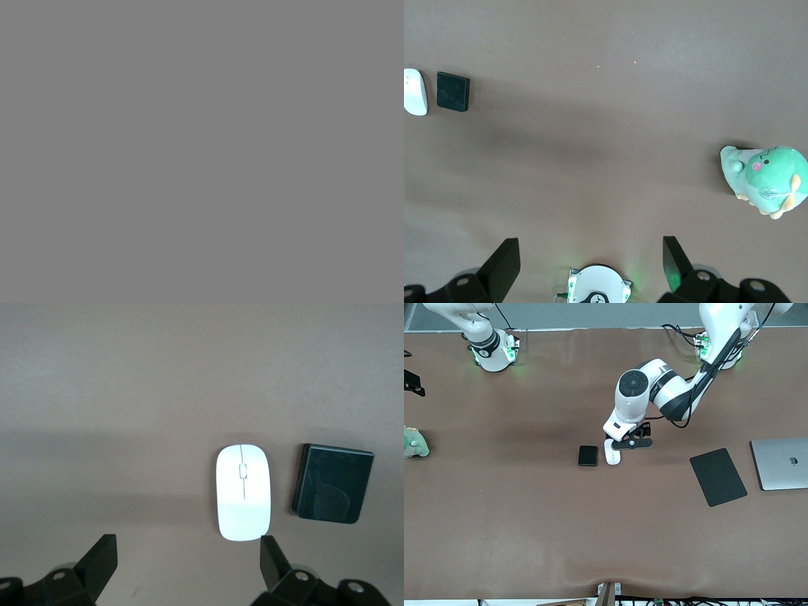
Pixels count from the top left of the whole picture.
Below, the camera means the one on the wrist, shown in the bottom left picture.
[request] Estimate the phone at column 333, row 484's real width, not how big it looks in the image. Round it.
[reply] Maybe 8 cm.
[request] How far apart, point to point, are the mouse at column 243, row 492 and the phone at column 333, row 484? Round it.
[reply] That's roughly 10 cm.
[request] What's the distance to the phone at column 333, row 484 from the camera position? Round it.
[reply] It's 27 cm away.
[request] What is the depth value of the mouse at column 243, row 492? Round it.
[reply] Roughly 26 cm from the viewpoint.
